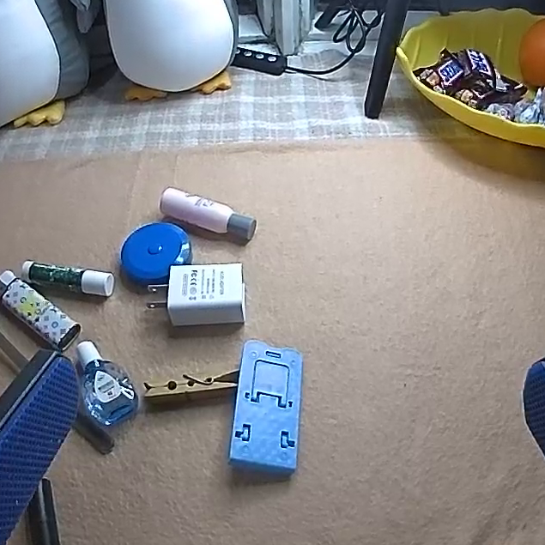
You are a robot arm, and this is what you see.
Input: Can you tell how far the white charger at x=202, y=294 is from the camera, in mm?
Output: Roughly 321mm from the viewpoint.
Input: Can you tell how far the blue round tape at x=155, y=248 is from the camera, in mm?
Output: Roughly 358mm from the viewpoint.
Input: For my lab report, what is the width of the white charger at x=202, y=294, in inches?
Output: About 2.0in across.
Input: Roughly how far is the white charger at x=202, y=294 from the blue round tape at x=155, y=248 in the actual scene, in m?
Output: Just about 0.060m.
